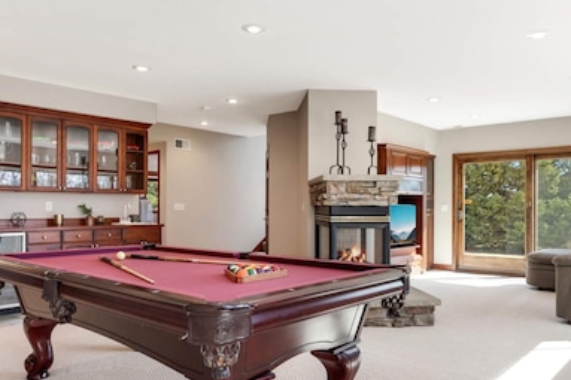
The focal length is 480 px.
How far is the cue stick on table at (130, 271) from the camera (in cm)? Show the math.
Edges: (102, 256), (155, 282)
Real span ≈ 30.6 cm
Span in pixels = sqrt((155 - 102)^2 + (282 - 256)^2) = 59 px
Distance = focal length * real span / span in pixels = 480 * 30.6 / 59 = 248.9 cm
